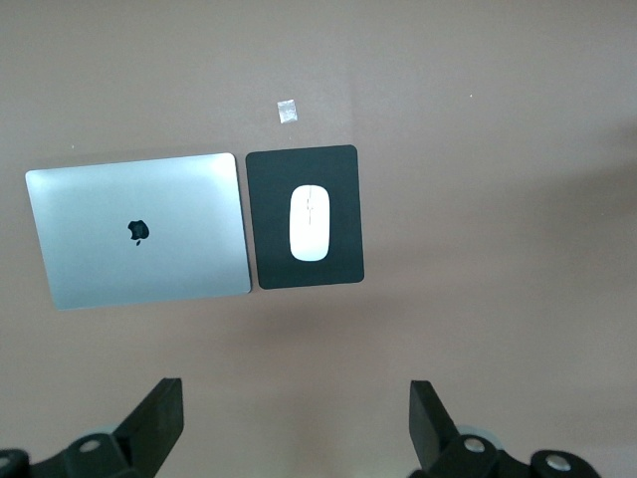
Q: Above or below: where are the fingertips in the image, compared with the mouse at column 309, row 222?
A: Below.
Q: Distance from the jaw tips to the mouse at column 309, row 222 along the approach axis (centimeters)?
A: 41.6 cm.
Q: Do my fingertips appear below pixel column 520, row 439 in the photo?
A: No.
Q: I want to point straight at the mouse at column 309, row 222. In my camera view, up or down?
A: Up.
